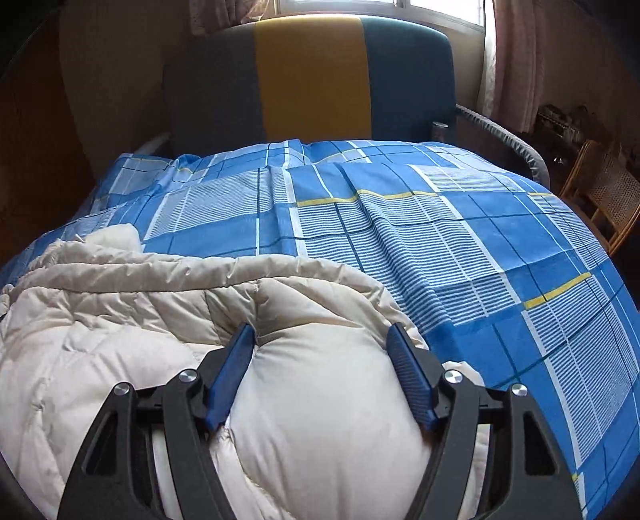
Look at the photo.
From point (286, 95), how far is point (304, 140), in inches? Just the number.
7.1
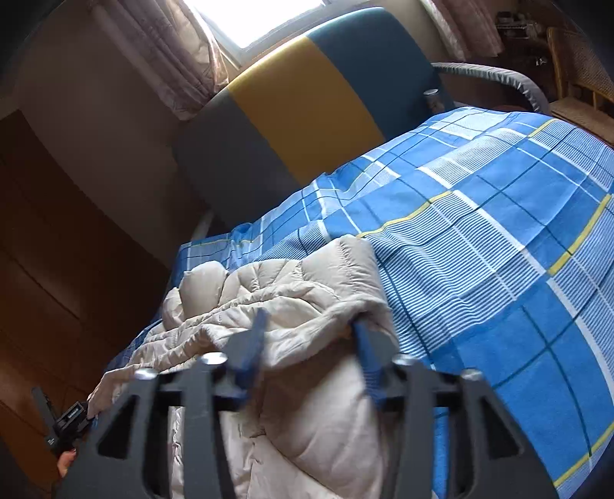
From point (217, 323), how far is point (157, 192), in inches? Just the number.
57.9
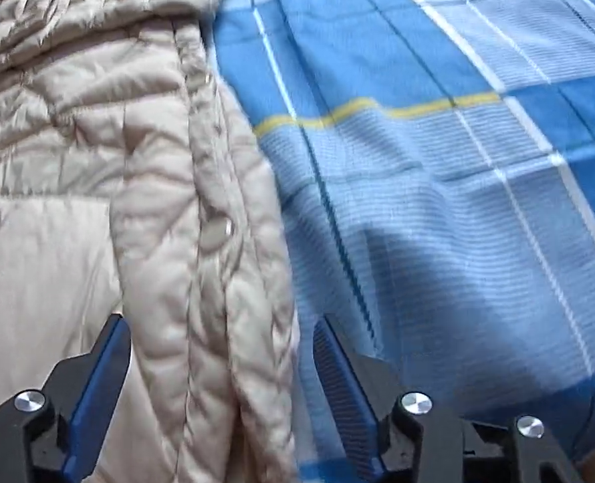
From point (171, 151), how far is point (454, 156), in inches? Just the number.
5.4
